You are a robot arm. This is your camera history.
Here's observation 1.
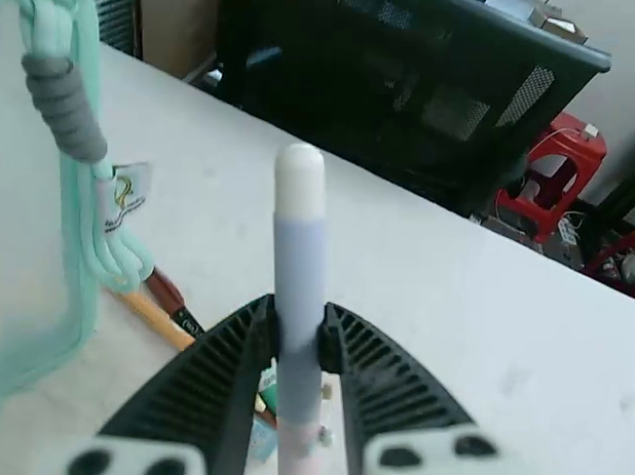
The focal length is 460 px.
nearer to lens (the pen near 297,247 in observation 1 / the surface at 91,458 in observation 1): surface at 91,458 in observation 1
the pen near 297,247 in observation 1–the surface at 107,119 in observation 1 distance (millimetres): 450
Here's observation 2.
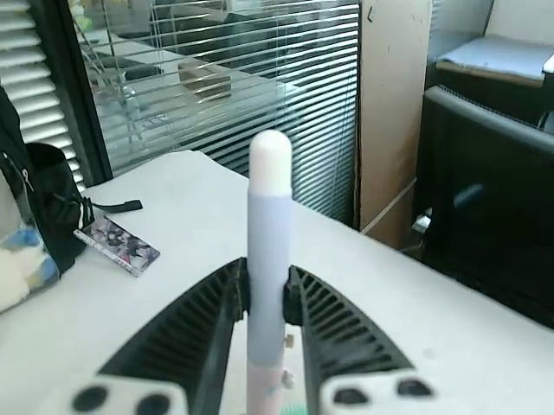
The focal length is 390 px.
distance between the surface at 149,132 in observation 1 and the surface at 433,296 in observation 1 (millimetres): 345
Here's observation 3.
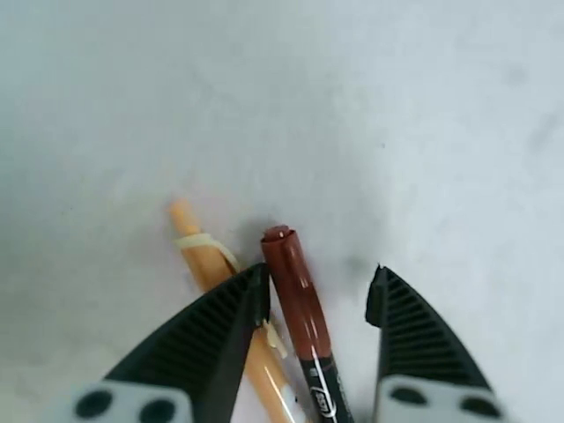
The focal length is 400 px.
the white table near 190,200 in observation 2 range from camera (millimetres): 640
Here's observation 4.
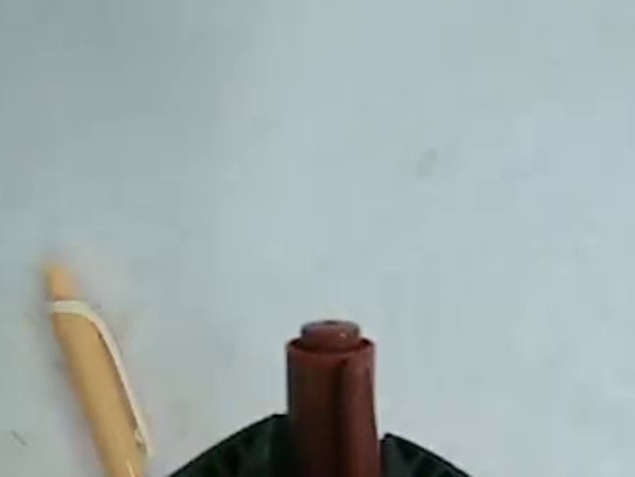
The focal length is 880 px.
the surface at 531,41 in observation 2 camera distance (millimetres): 1607
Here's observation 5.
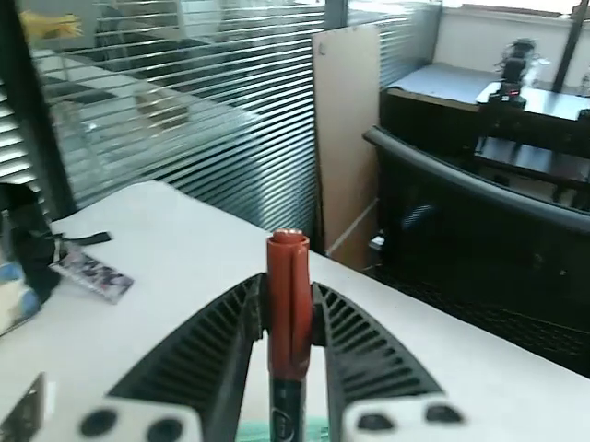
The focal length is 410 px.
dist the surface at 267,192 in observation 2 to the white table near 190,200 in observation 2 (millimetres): 539
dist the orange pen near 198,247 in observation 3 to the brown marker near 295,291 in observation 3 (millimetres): 36
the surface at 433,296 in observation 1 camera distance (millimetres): 473
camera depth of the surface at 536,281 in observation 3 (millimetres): 154
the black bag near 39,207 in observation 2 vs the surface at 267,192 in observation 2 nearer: surface at 267,192 in observation 2
